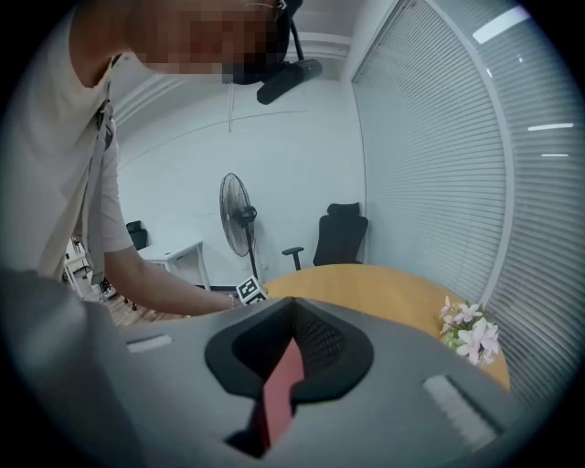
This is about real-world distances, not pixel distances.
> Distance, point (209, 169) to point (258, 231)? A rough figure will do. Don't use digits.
Three feet
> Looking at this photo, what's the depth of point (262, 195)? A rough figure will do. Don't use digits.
Five feet
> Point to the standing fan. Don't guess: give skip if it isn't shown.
(239, 216)
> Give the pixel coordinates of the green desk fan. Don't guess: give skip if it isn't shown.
skip
